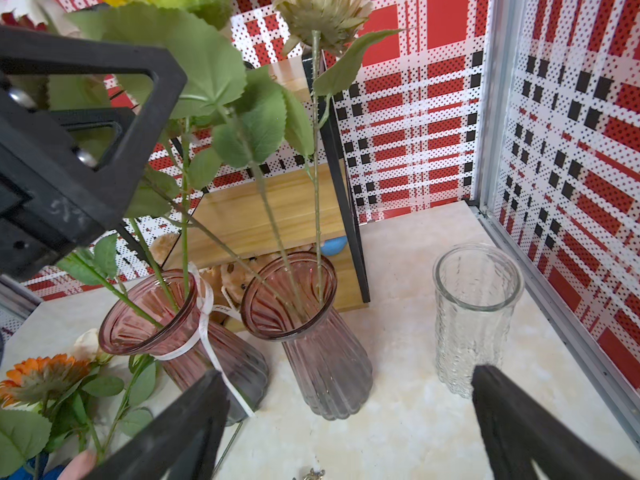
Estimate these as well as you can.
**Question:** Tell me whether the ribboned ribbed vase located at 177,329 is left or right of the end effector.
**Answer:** left

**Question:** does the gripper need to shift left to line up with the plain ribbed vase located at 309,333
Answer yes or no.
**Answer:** yes

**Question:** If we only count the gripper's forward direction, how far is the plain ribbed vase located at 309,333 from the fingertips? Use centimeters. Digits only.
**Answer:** 11.0

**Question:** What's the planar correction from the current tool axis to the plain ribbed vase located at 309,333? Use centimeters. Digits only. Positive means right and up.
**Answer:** (-3.4, -8.6)

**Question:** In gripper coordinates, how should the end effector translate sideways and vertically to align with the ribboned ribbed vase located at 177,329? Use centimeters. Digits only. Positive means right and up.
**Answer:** (-17.4, -11.2)

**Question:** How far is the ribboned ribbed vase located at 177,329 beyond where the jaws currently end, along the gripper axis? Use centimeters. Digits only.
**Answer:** 13.9

